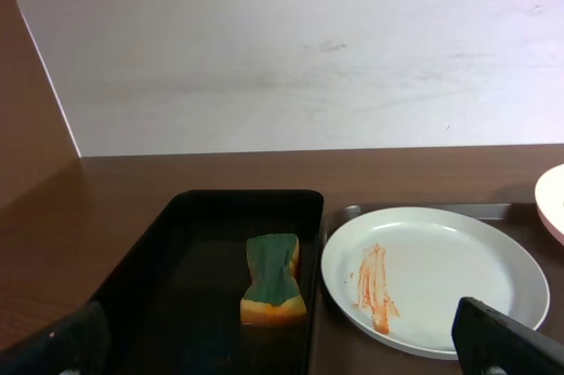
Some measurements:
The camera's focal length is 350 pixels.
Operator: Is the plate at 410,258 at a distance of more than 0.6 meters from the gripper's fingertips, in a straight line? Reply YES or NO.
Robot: NO
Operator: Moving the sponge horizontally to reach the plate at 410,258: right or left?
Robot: right
